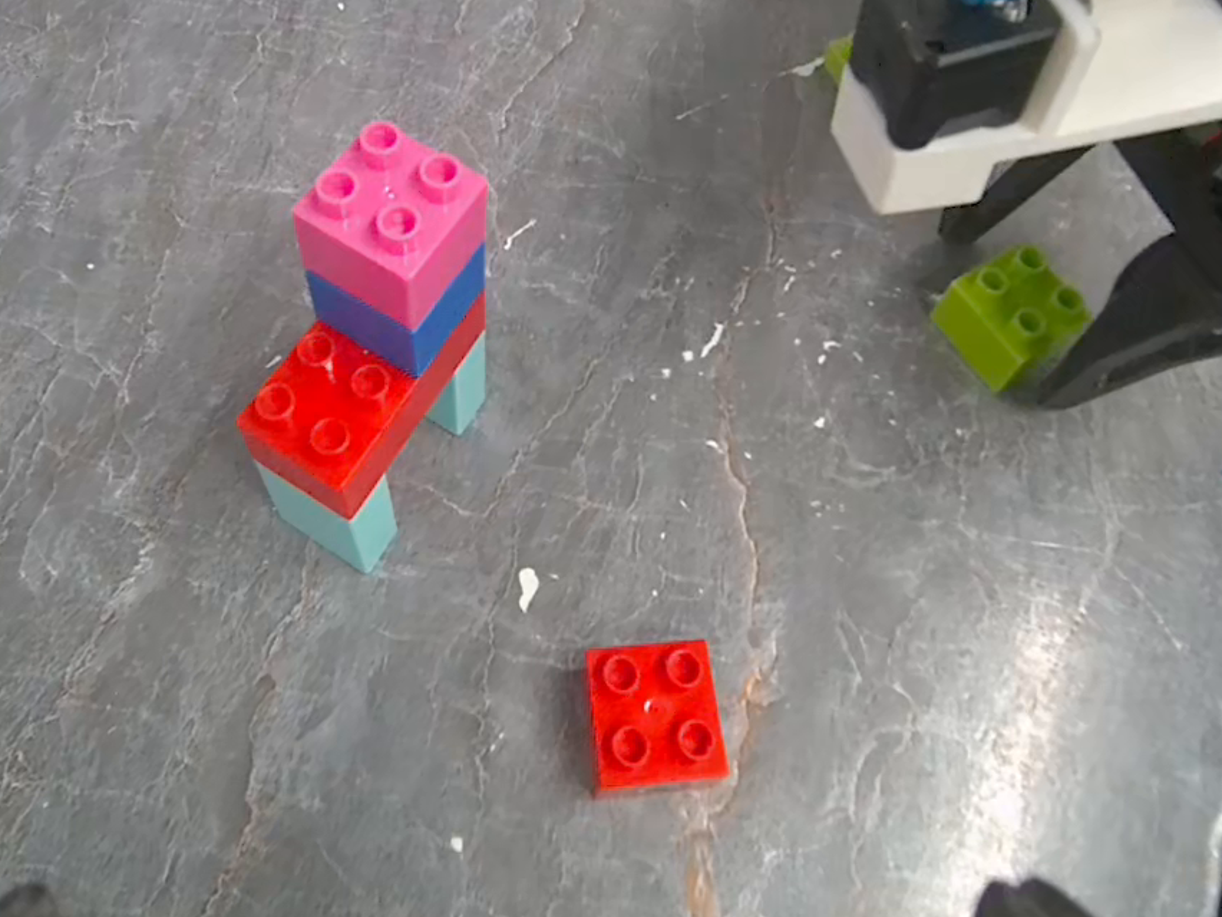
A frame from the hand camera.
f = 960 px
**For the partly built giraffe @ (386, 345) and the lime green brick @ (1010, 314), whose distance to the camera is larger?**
lime green brick

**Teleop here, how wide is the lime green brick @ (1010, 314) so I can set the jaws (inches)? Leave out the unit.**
1.5

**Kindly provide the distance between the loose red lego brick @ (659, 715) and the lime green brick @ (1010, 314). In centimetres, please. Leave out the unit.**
16.3

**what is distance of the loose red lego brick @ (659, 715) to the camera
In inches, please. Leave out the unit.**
9.4

